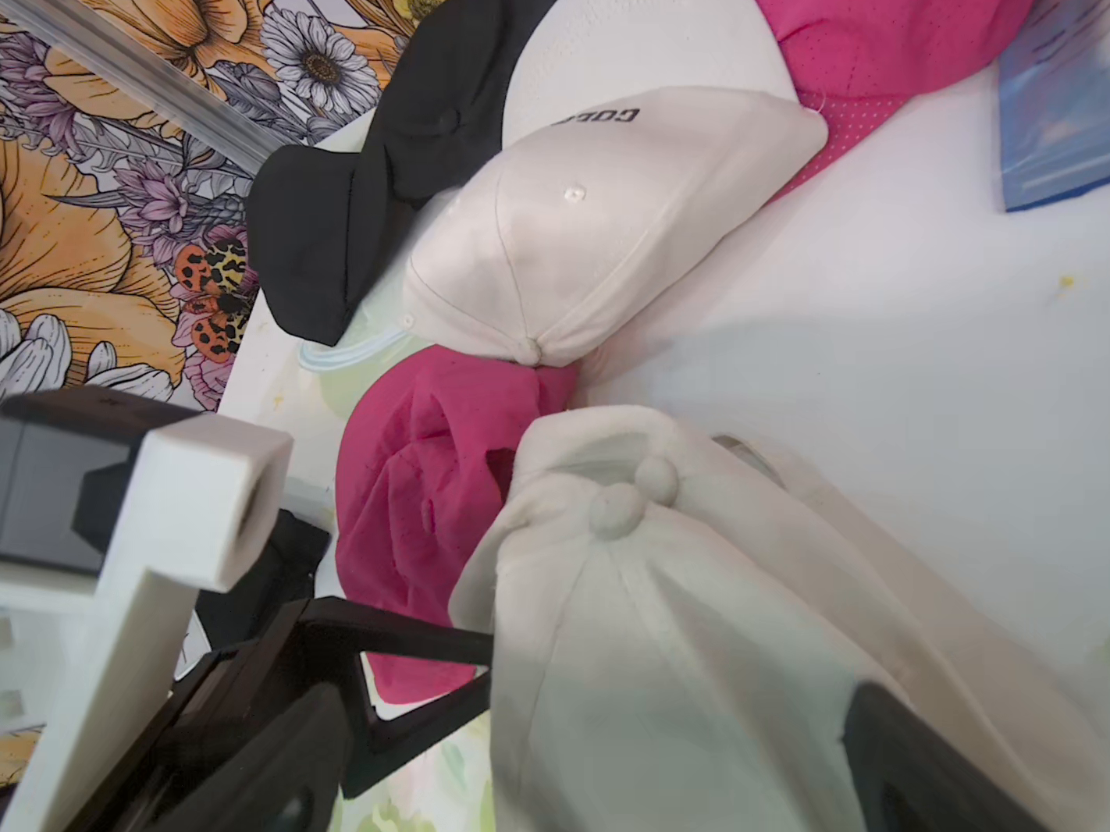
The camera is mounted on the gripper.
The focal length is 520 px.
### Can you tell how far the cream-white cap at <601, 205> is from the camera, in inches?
The camera is 8.6 in from the cream-white cap at <601, 205>.

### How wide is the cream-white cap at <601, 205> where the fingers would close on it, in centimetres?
The cream-white cap at <601, 205>: about 8.6 cm.

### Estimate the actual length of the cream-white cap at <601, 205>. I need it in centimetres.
Approximately 18.5 cm.

